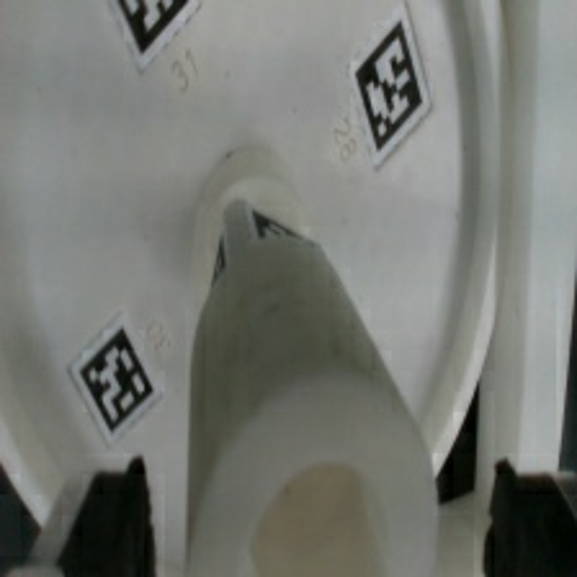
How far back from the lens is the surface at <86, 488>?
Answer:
7.3 cm
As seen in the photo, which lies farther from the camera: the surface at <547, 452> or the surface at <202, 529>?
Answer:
the surface at <547, 452>
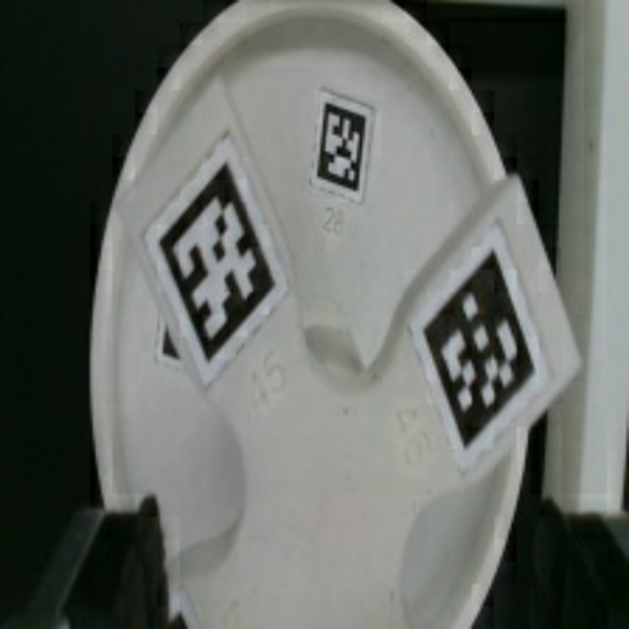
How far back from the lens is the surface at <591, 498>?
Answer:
20.6 cm
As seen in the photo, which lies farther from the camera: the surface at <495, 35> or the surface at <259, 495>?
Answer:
the surface at <495, 35>
